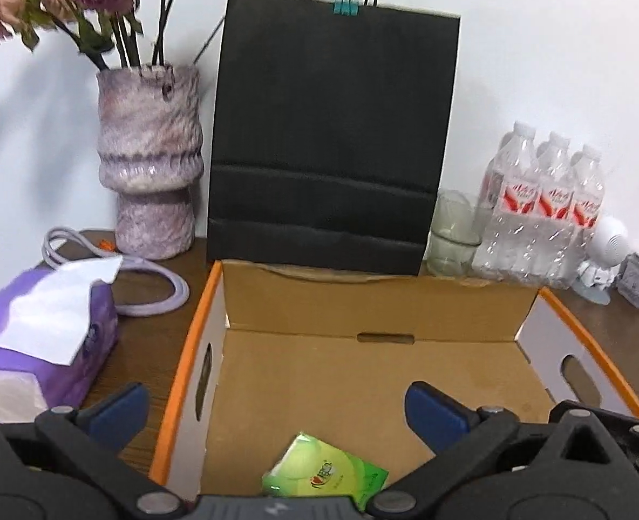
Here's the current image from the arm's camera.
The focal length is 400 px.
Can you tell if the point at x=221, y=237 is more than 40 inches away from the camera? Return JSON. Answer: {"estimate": false}
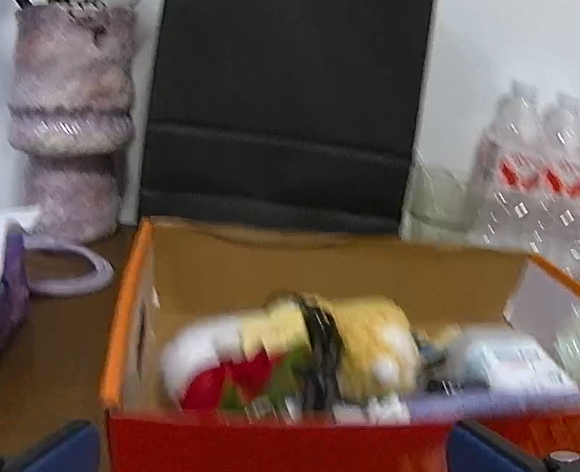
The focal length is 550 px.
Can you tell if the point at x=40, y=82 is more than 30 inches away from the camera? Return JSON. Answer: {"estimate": false}
